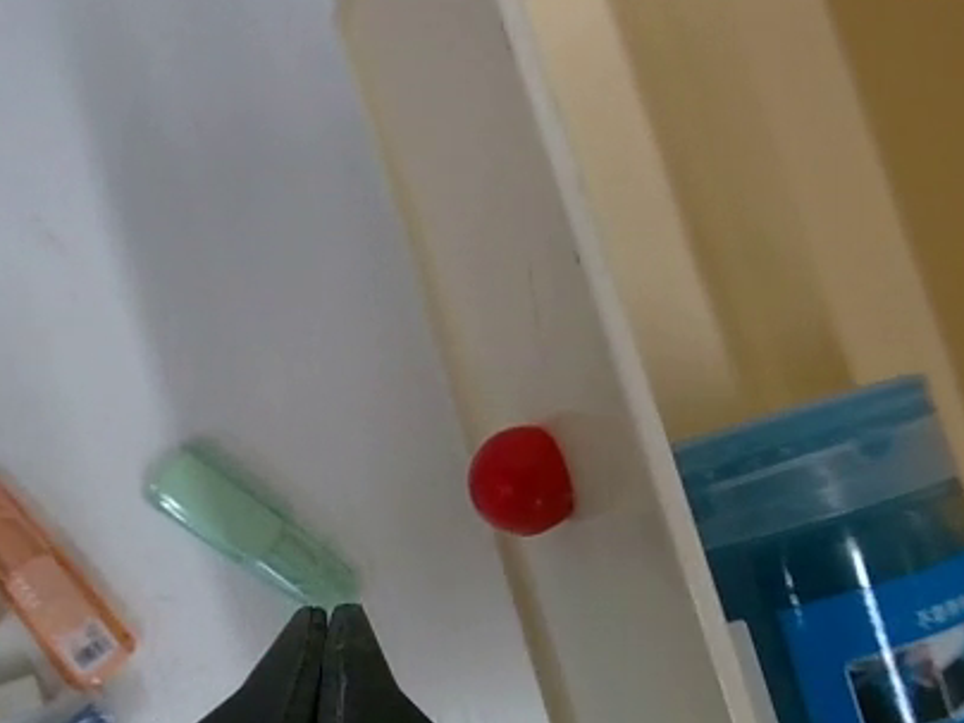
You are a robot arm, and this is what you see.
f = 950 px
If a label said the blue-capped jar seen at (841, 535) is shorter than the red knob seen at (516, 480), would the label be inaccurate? yes
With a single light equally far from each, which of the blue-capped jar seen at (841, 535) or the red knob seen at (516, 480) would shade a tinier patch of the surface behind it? the red knob
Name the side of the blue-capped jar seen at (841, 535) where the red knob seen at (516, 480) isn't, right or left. right
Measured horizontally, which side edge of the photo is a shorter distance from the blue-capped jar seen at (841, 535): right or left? right
